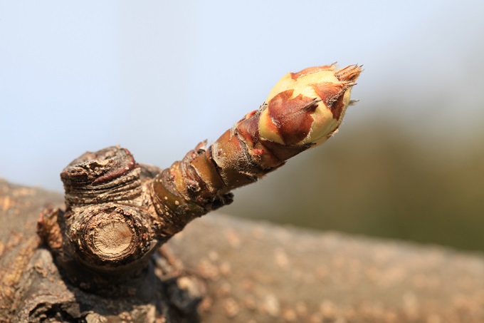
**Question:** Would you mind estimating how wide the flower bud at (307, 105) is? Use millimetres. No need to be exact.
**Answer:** About 8 millimetres

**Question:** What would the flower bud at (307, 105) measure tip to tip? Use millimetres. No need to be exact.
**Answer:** About 14 millimetres

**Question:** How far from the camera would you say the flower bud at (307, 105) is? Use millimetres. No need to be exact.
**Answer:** About 90 millimetres

